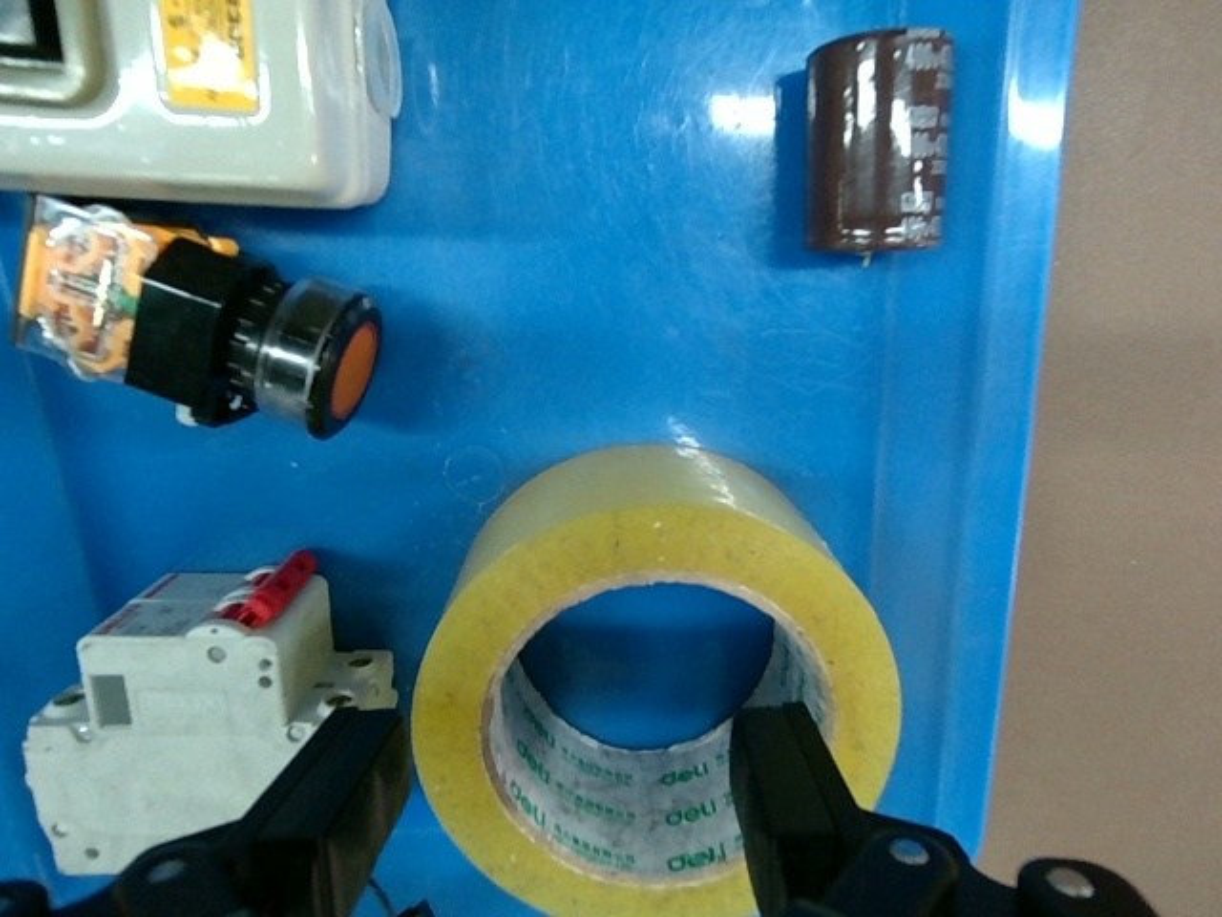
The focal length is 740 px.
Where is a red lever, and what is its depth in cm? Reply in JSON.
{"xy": [281, 589], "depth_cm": 18.2}
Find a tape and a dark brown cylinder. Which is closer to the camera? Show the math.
Tape: at (655, 669), depth ≈ 21.4 cm
Dark brown cylinder: at (877, 138), depth ≈ 15.1 cm
Depths: 15.1 < 21.4
Closer to the camera: dark brown cylinder
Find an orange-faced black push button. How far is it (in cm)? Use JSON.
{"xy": [266, 358], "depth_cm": 15.4}
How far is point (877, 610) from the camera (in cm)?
20.5
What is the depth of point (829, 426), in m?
0.193
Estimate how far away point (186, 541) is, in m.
0.196
